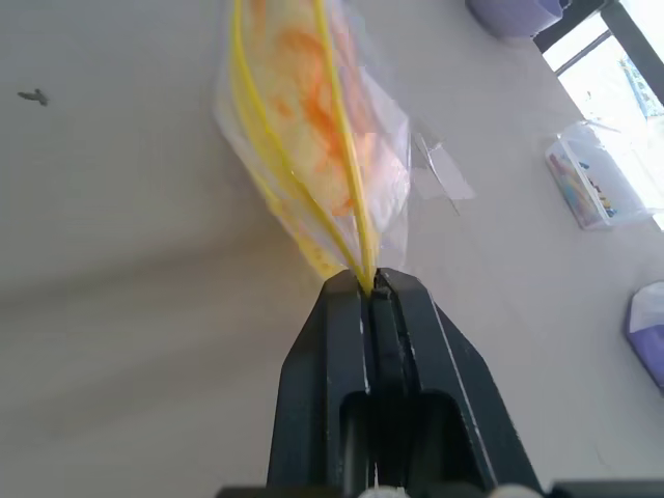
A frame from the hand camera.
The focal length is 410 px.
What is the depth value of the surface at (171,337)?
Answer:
about 0.135 meters
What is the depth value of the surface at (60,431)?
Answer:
about 0.108 meters
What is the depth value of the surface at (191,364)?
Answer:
about 0.134 meters
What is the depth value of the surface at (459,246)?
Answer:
about 0.262 meters
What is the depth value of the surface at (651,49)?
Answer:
about 0.684 meters
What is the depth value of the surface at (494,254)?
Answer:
about 0.283 meters
